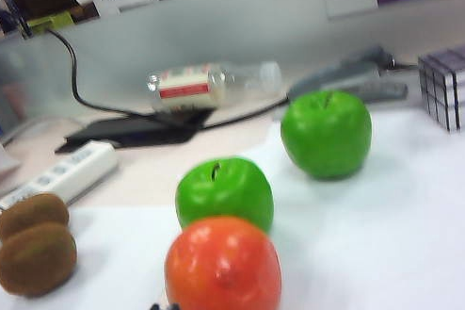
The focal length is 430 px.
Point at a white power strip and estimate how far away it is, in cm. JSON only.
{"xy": [78, 171], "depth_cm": 53.3}
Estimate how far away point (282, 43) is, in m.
0.602
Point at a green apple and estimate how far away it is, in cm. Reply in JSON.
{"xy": [327, 125], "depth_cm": 36.5}
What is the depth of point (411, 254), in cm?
29.6
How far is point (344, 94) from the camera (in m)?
0.387
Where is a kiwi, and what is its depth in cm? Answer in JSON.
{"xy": [36, 259], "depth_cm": 37.6}
